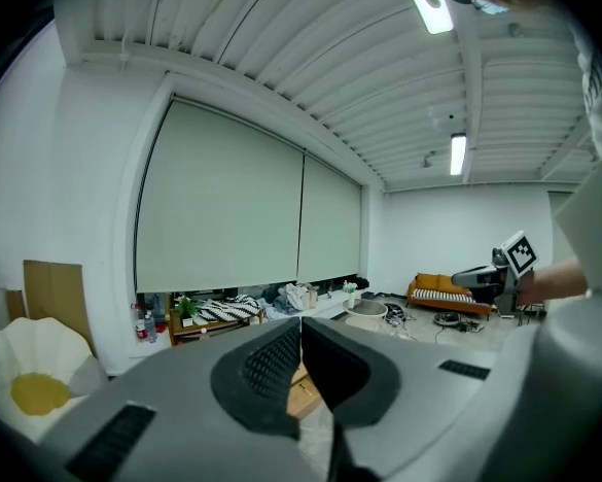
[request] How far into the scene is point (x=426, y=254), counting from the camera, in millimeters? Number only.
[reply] 3069
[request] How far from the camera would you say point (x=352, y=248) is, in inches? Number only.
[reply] 118.1
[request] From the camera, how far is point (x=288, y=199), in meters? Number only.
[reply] 1.919
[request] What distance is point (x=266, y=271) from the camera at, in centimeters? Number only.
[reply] 171.6
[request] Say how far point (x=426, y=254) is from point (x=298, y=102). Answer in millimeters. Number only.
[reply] 3890
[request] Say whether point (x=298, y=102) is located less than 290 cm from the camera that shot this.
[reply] yep
